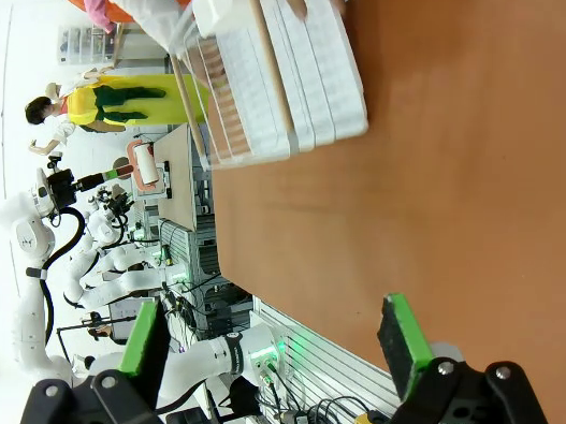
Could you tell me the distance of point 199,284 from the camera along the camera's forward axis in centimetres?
214.9

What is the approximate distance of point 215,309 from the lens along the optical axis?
231.1cm

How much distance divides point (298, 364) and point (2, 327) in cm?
381.3

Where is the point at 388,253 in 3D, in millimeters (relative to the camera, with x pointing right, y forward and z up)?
(155, 555, -61)

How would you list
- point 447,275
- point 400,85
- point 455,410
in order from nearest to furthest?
point 455,410 → point 447,275 → point 400,85

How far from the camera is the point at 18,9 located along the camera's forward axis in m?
3.167

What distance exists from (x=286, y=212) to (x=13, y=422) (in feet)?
14.443

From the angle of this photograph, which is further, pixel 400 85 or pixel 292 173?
pixel 292 173

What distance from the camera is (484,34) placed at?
365 mm

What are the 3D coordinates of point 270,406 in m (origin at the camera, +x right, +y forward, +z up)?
(-0.041, 1.175, -0.642)

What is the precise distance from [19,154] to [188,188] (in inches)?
101.04

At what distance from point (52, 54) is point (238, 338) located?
3907 mm

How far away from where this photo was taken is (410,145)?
495 millimetres

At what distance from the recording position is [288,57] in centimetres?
51.6

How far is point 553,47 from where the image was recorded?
0.294 meters

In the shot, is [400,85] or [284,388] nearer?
[400,85]

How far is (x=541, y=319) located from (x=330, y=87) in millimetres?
405

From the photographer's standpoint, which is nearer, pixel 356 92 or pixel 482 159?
pixel 482 159

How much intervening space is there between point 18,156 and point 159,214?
2.025 meters

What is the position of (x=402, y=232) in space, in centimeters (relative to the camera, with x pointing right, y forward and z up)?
(16.7, 52.6, -2.8)

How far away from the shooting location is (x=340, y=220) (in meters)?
0.652

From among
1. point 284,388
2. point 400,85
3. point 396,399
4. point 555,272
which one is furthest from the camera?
point 284,388

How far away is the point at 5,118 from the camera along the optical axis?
126.98 inches
